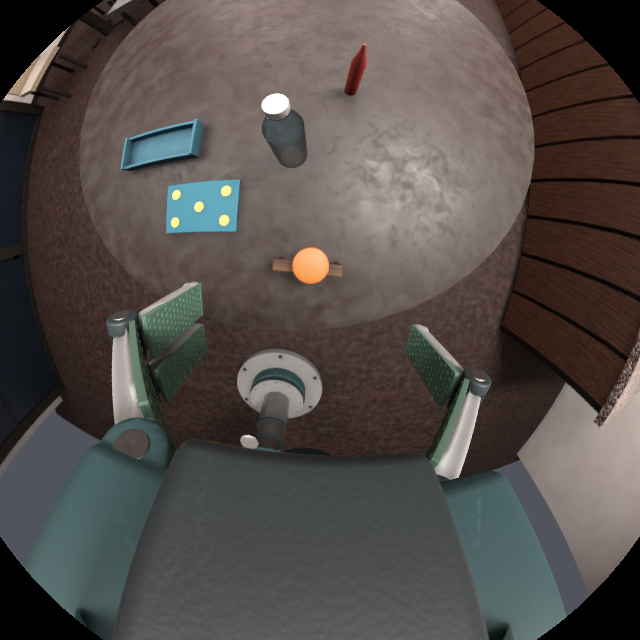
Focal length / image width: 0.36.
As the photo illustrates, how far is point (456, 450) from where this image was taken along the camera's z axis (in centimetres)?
7.1

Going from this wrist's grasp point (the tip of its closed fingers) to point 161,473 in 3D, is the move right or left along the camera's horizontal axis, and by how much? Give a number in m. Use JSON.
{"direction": "left", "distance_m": 0.021}

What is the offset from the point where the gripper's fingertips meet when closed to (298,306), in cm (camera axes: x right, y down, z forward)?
(-3.2, -3.4, 28.0)

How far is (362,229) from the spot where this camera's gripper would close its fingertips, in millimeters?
296

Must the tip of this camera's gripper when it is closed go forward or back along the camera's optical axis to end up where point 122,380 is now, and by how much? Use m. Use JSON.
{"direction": "back", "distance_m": 0.114}

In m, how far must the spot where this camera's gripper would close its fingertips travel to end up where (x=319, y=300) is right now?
0.280

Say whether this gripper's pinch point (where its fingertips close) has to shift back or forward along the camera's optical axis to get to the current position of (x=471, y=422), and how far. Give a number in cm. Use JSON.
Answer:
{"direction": "back", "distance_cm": 9.0}

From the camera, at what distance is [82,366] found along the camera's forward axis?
1.455 m

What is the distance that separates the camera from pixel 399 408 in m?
1.608

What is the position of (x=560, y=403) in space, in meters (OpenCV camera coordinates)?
(3.176, 1.103, 1.739)

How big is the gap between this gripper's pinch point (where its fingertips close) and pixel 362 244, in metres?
0.291

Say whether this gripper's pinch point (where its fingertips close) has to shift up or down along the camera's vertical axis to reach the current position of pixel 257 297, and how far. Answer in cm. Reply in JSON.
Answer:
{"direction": "up", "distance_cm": 5.2}

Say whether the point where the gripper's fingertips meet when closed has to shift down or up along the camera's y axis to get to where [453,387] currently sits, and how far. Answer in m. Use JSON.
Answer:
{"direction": "down", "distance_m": 0.035}

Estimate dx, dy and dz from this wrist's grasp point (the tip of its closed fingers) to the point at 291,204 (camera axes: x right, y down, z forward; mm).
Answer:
(-40, -213, 203)

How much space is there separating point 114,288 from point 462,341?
2471mm

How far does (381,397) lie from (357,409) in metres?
0.196

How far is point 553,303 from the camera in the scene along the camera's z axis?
0.852 metres

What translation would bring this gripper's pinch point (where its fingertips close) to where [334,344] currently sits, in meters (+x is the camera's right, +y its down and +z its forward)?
(0.096, 0.138, 1.198)

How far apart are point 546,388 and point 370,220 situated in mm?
3034

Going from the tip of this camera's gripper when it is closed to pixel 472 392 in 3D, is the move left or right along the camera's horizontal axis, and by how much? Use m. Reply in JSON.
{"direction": "right", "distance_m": 0.095}
